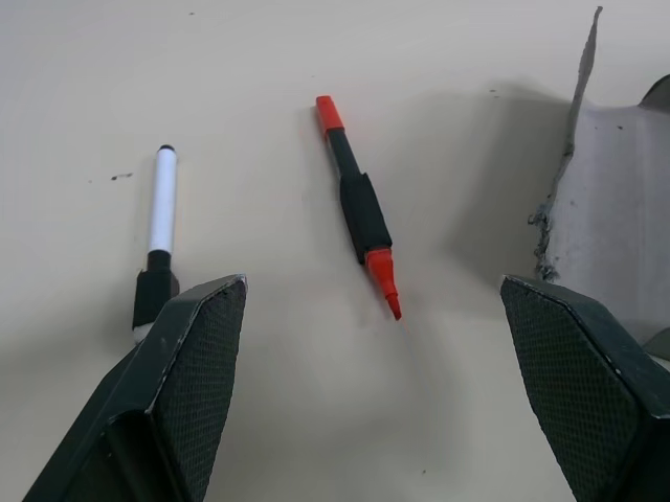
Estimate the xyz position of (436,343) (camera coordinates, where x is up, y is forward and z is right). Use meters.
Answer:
(-0.031, 0.138, 0.034)

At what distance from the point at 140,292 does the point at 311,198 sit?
0.080 metres

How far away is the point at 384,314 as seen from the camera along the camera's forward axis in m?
0.146

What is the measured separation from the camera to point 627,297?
0.149 metres

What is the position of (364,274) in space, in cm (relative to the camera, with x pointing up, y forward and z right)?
(-0.9, 15.8, 1.1)

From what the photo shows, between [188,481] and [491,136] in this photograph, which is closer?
[188,481]

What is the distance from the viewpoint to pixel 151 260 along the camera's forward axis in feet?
0.521

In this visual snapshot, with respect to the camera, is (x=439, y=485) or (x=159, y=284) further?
(x=159, y=284)

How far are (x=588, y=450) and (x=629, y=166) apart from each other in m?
0.176

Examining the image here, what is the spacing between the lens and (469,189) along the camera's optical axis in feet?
0.598

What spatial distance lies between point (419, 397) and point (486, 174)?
0.111 metres

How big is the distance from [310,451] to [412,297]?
66mm

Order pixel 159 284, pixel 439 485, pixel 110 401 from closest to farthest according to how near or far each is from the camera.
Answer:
1. pixel 110 401
2. pixel 439 485
3. pixel 159 284

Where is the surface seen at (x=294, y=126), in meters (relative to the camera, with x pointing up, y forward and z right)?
(0.067, 0.218, -0.021)

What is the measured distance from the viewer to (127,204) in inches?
7.41

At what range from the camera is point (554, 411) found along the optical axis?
0.255ft

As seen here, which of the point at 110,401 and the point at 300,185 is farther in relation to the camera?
the point at 300,185

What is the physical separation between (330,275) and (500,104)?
0.142 meters

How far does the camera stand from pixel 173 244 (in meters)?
0.172

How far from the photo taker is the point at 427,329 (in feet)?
0.464

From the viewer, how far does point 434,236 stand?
166 millimetres

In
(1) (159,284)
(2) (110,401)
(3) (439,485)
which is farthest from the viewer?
(1) (159,284)
